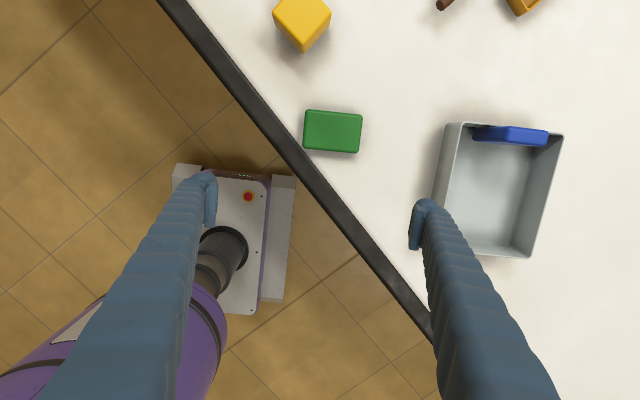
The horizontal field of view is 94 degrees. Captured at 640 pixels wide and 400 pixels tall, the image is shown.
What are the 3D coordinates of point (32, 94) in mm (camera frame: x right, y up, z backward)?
(-1195, 438, -1242)

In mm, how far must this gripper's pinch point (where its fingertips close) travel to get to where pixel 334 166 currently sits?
201

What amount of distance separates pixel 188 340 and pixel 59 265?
4.332ft

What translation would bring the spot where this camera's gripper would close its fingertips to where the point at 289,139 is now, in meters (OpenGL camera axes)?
(-0.044, 0.105, -0.177)

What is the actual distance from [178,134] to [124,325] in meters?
1.381

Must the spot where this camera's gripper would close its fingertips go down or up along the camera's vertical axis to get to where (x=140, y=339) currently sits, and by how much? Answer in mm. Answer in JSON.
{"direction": "down", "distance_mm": 27}

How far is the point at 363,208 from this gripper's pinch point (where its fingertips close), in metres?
0.220

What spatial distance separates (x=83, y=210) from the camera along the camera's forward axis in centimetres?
135.2

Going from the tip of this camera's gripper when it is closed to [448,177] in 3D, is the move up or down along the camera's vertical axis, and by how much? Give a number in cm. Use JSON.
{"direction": "up", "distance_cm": 4.2}

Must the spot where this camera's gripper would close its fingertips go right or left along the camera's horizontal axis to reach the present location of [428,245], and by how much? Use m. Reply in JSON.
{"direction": "right", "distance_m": 0.083}

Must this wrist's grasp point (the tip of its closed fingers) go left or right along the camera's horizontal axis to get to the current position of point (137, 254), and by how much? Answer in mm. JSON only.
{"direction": "left", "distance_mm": 67}

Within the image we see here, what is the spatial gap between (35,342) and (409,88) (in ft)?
6.722

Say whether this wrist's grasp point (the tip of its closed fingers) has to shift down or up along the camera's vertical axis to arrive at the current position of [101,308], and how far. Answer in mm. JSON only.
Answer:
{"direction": "down", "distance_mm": 22}

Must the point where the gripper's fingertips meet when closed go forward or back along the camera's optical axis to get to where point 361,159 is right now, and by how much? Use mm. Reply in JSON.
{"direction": "forward", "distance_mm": 188}

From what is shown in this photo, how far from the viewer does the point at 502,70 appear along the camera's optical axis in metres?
0.470

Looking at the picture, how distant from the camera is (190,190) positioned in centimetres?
24.0

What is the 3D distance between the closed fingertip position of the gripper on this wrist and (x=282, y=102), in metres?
0.236

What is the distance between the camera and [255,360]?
60.99 inches

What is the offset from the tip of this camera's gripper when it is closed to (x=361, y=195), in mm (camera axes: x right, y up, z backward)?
(75, 16, -201)

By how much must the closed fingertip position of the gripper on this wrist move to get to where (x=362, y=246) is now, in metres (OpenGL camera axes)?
(0.079, -0.073, -0.220)
